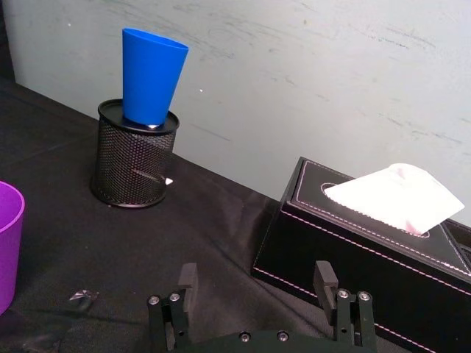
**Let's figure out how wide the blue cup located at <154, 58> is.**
51 millimeters

